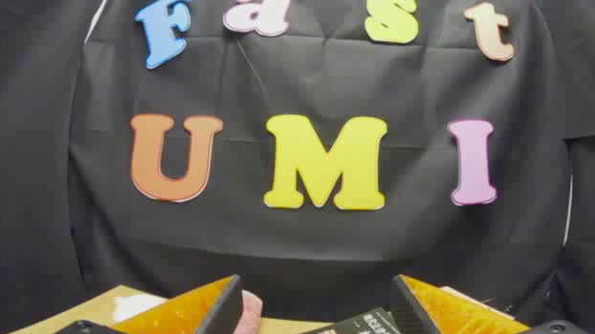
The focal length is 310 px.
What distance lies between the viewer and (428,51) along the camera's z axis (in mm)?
886

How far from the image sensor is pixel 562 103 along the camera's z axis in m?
0.794

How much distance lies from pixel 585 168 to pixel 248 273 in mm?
1173

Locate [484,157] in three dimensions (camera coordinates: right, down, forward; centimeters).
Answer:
(58.1, -2.4, 83.2)

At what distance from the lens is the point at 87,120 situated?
928 millimetres

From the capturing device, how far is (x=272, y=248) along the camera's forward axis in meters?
0.858

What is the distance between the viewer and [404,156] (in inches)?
33.95

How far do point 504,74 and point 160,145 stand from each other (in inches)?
47.49

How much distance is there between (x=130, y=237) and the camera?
893 mm

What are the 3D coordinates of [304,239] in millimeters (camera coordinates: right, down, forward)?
(17, 238, 858)

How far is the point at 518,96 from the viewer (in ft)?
2.719

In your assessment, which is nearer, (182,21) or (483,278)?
(483,278)

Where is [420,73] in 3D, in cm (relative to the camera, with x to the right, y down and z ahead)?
(38.8, -33.9, 88.3)

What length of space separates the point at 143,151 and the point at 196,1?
0.683 m

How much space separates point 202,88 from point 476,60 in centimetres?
93.4

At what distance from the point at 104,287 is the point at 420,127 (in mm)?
1302

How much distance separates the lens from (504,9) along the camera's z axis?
0.866 metres

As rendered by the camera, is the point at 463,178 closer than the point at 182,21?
Yes

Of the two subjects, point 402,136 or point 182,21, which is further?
point 182,21

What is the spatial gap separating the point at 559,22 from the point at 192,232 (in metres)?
1.631

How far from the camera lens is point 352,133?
0.879 meters
